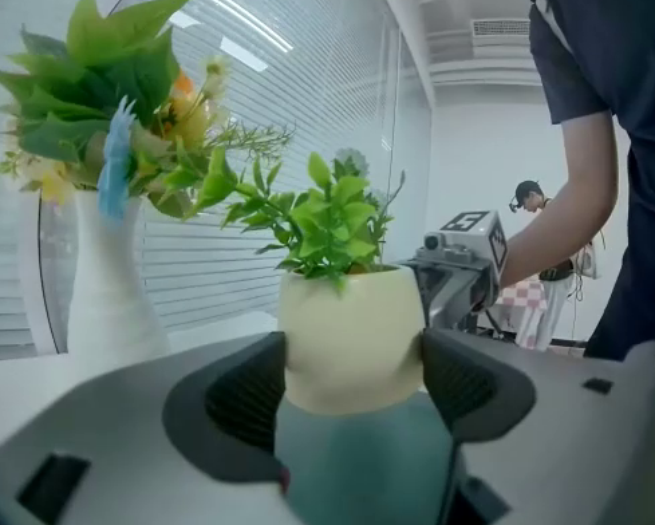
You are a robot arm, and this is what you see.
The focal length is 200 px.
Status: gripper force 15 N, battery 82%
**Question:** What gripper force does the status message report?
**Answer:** The status message reports a gripper force of 15 N.

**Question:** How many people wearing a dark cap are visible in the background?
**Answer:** One

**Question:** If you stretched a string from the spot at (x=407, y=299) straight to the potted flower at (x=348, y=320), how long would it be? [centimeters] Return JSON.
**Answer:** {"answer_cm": 2.7}

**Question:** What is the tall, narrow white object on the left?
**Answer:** A vase

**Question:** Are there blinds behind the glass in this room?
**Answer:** Yes, there are horizontal blinds behind the glass.

